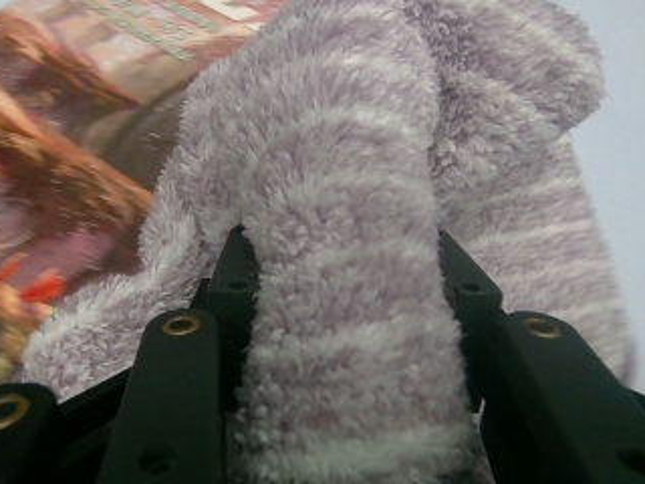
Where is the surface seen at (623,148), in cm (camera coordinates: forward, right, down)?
(16.8, 11.2, -3.5)

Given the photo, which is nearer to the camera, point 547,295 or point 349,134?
point 349,134

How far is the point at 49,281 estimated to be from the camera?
0.111m

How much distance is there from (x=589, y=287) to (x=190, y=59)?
0.137 metres

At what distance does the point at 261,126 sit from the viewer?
0.082 m

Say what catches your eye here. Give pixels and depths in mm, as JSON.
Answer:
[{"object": "striped towel", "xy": [347, 303], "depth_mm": 64}]

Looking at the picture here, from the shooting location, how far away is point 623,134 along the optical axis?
171 mm

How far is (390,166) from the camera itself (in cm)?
7.3

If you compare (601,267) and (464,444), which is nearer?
(464,444)

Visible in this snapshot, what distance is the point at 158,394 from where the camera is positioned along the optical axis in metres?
0.054

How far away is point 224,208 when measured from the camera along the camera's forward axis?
91mm

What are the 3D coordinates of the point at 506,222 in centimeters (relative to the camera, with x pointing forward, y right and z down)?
(10.5, 4.3, -0.5)

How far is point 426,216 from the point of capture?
0.244 feet

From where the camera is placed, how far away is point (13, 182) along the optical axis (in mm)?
121

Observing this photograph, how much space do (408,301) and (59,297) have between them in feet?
0.302

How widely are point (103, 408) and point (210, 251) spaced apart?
0.124ft

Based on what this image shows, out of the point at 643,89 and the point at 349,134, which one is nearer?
the point at 349,134
